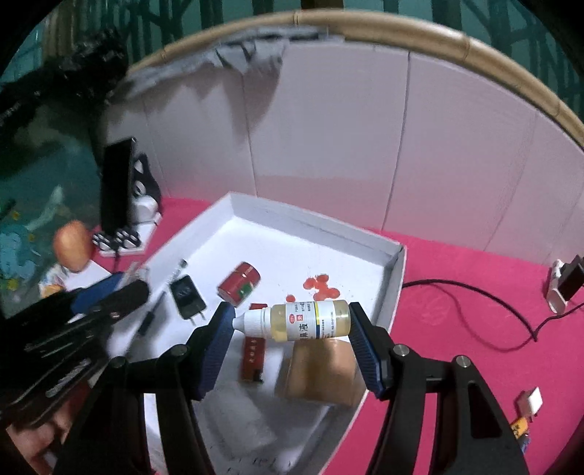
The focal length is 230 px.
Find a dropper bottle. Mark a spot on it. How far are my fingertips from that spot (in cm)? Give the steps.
Where the fingertips would meet: at (291, 308), depth ≈ 12.9 cm
Dropper bottle: at (327, 319), depth ≈ 10.4 cm
Ahead = object depth − fingertip depth = 10.4 − 12.9 = -2.5 cm
Right of the fingertips ≈ 1.7 cm
Down from the fingertips ≈ -0.2 cm
Distance = √(ahead² + right² + down²) = √((-2.5)² + 1.7² + (-0.2)²) = 3.0 cm
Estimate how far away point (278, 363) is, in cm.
18.5
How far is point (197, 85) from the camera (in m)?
0.23
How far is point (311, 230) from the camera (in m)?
0.28
